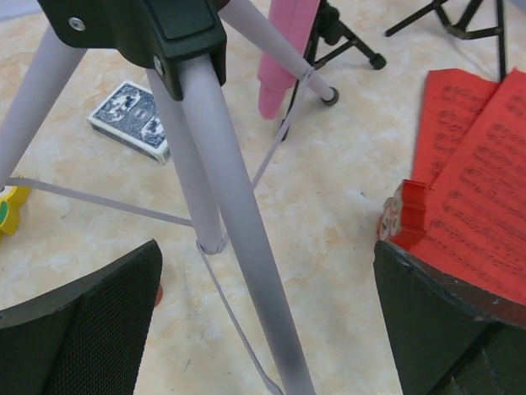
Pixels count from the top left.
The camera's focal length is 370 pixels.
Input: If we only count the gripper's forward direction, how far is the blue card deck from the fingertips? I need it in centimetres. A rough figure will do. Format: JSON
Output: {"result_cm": 22}
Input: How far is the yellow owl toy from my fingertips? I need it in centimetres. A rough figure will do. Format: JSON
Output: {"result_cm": 28}
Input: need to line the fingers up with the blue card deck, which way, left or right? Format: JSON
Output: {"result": "left"}
